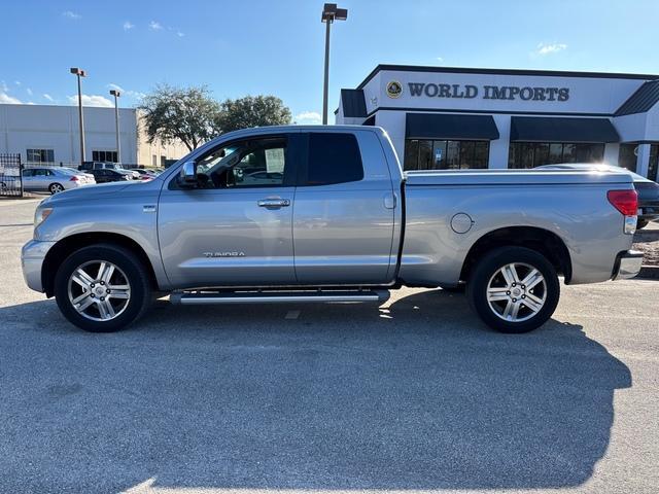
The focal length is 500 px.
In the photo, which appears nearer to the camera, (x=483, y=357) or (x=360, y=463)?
(x=360, y=463)

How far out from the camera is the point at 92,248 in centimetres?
484

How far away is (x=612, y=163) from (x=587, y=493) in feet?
91.1

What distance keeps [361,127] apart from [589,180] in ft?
7.44

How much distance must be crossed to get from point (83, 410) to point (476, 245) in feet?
12.2

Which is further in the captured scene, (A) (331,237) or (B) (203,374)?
(A) (331,237)

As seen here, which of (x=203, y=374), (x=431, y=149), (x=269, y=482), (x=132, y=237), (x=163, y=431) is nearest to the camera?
(x=269, y=482)

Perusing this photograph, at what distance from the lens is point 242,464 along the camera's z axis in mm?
2832

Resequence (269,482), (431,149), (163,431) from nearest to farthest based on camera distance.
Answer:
1. (269,482)
2. (163,431)
3. (431,149)

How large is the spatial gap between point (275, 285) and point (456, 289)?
2.60 metres

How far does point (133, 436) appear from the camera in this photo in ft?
10.2

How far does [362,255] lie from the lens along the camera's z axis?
194 inches

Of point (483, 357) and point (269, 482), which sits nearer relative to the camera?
point (269, 482)

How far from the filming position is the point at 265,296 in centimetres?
486

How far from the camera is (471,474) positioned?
276cm

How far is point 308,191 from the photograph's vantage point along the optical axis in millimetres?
4852

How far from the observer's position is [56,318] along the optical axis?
5508 mm

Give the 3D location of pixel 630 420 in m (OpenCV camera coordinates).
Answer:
(2.01, 1.16, 3.36)

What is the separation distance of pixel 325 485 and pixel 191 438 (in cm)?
94

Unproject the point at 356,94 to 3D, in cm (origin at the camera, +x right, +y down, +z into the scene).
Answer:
(155, -867, 2862)

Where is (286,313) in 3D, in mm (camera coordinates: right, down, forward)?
(-488, 758, 5758)

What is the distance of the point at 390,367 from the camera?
13.8 ft

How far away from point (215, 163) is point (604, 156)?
26329 mm
